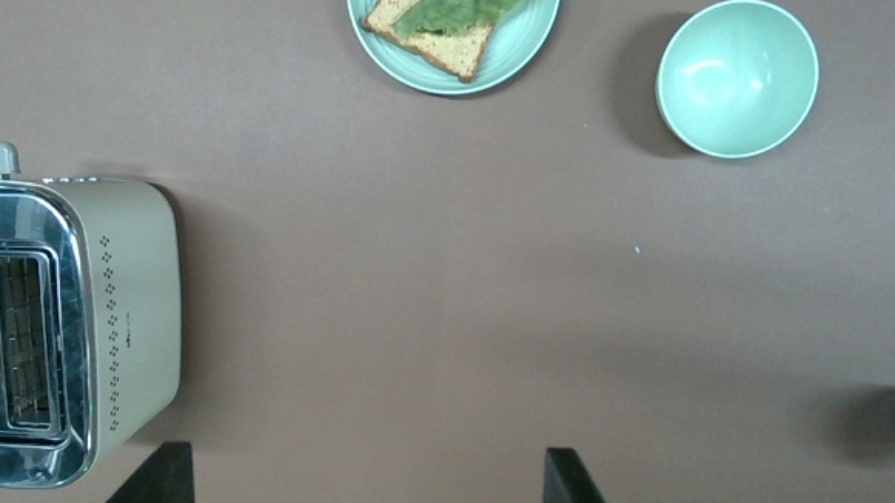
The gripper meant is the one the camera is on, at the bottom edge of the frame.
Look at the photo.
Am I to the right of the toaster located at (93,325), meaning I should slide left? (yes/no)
yes
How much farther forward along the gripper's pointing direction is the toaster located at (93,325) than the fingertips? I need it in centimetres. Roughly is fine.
Roughly 31 cm ahead of the tips.
